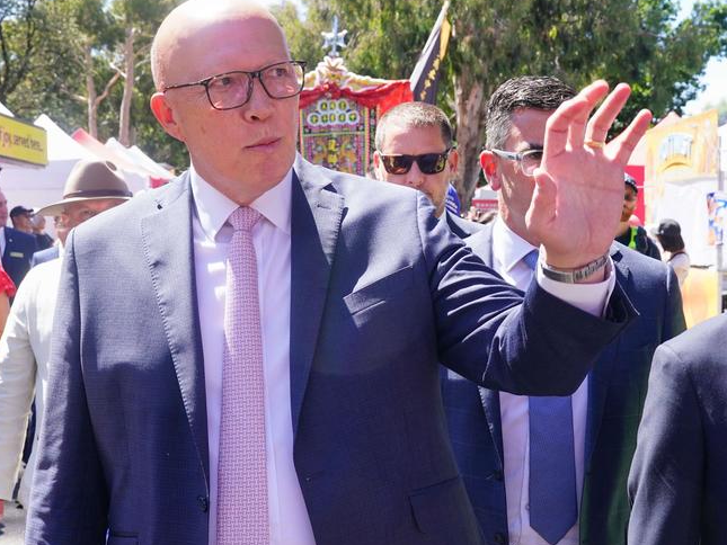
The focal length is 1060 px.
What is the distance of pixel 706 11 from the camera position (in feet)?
115

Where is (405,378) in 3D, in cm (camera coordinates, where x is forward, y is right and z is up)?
(210, 8, -21)

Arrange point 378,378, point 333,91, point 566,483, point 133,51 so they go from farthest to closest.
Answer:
point 133,51 → point 333,91 → point 566,483 → point 378,378

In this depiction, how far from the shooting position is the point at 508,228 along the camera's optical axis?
128 inches

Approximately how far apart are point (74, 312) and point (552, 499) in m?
1.39

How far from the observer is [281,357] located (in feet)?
7.03

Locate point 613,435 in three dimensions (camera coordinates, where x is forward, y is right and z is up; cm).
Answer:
(292, 70, -45)

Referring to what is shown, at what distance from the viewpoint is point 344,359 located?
6.79ft

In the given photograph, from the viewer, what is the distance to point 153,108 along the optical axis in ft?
8.14

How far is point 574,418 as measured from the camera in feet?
9.77

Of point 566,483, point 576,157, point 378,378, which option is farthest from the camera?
point 566,483

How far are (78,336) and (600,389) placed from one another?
4.71 ft

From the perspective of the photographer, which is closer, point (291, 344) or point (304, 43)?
point (291, 344)

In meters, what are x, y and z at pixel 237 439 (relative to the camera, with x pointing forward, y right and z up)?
(2.11, -0.25, -0.33)

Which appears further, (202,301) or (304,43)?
(304,43)

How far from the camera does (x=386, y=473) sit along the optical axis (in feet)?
6.81

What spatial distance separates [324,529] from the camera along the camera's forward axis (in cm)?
203

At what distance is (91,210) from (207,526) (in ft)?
11.1

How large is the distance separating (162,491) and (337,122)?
9.99 meters

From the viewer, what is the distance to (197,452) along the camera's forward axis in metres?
2.08

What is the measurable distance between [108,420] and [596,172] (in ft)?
3.60

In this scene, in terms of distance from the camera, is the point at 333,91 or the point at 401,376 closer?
the point at 401,376

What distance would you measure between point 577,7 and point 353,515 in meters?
27.9
